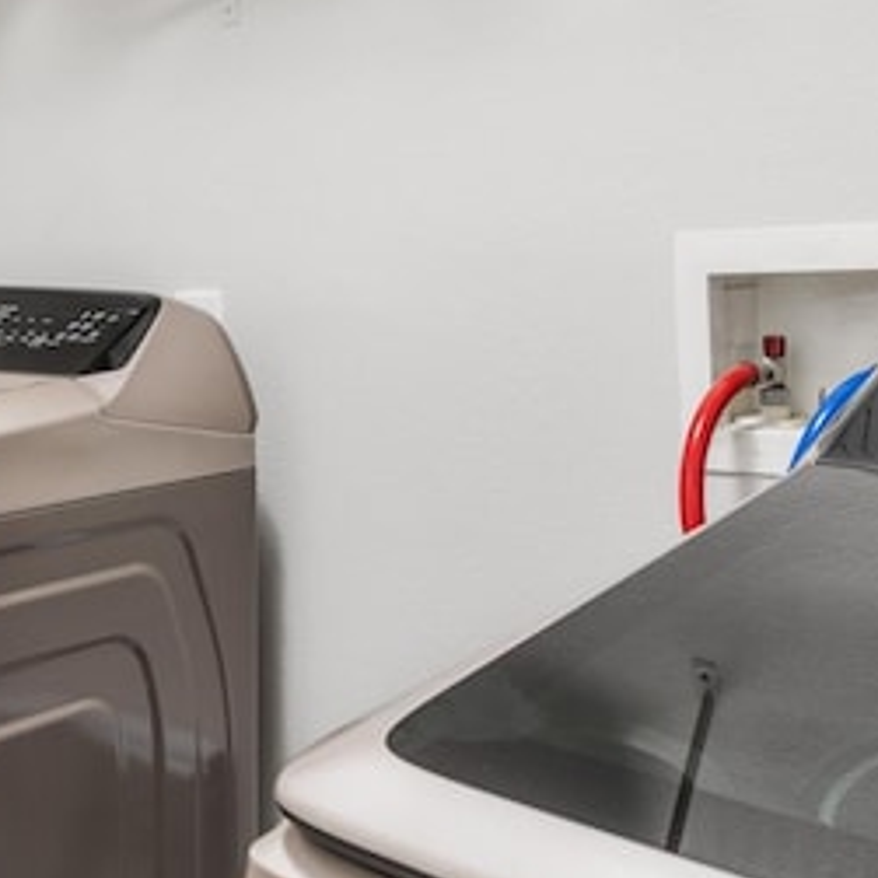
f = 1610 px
Question: How wide must the gripper open to fit around the red water hose @ (704, 439)?
Answer: 0.02 meters

